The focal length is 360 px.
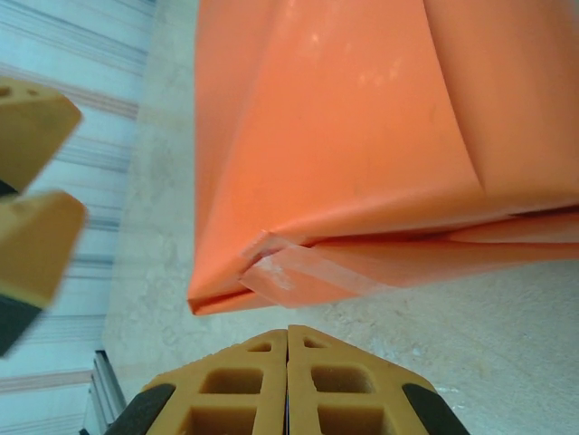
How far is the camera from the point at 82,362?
0.685 meters

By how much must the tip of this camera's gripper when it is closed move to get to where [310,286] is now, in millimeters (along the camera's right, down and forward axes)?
(8, -6, 44)

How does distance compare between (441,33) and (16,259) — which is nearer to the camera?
(441,33)

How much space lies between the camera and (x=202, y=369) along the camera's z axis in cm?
7.0

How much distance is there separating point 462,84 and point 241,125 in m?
0.082

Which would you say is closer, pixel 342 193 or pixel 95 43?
pixel 342 193

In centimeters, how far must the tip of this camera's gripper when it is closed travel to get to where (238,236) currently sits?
3.9

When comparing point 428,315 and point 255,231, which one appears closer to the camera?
point 255,231

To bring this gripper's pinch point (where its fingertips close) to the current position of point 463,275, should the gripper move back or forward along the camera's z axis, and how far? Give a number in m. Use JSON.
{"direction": "forward", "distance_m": 0.034}

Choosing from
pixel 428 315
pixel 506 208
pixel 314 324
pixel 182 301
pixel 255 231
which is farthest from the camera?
pixel 182 301

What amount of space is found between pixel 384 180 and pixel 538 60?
0.035 m

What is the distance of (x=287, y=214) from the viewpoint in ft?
0.326

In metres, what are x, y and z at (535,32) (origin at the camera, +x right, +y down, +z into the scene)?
(0.047, -0.035, 0.067)

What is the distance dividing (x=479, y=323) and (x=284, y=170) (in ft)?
0.303

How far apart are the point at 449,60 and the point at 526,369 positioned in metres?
0.105

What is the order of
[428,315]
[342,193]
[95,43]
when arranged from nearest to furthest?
[342,193] < [428,315] < [95,43]

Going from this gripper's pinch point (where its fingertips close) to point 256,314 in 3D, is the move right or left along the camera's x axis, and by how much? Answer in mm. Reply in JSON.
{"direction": "left", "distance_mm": 22}

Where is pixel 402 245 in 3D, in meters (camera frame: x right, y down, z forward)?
(0.031, 0.008, 0.096)

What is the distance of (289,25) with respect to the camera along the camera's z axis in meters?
0.113

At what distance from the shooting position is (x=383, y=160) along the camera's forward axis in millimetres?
78

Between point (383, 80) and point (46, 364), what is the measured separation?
0.799 metres

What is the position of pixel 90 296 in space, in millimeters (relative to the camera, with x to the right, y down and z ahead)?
(-377, 156, 679)

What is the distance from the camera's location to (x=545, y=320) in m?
0.114

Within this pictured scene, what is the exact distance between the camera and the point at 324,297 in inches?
6.15

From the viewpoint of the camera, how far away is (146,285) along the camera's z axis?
0.474 m

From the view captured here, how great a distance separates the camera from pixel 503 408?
0.120 meters

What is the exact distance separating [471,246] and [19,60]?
0.740 m
